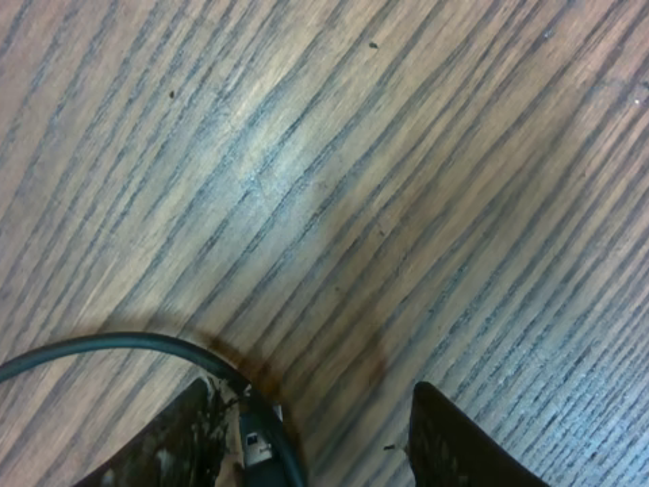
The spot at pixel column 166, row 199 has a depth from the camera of 11 centimetres.
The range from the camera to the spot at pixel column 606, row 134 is 11 centimetres.
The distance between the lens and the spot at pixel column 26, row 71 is 11 centimetres.
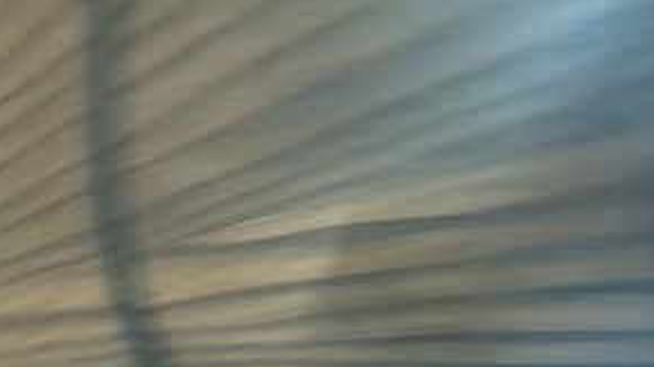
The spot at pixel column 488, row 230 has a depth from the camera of 12 centimetres.
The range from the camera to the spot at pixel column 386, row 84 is 13 centimetres.
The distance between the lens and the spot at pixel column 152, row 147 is 15 centimetres.
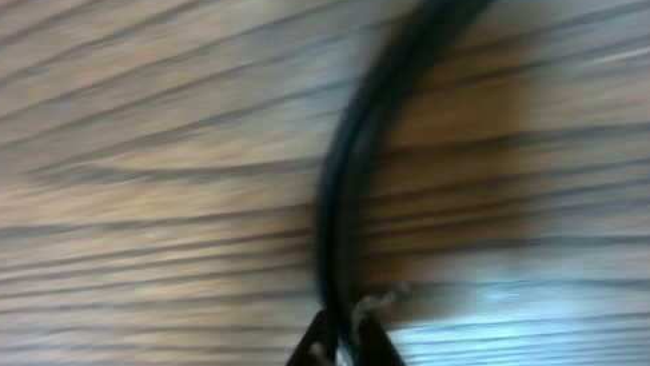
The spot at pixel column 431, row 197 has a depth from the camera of 9 centimetres.
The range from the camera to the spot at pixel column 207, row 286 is 11 centimetres.
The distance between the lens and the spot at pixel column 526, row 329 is 9 centimetres.
